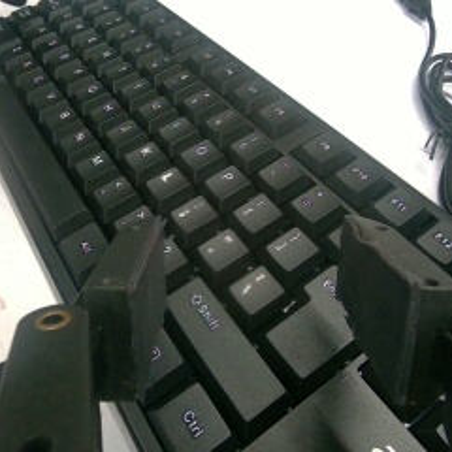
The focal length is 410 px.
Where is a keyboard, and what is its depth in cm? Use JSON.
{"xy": [138, 129], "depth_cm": 18.1}
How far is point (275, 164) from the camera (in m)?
0.160
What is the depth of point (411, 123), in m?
0.202
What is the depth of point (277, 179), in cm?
15.5
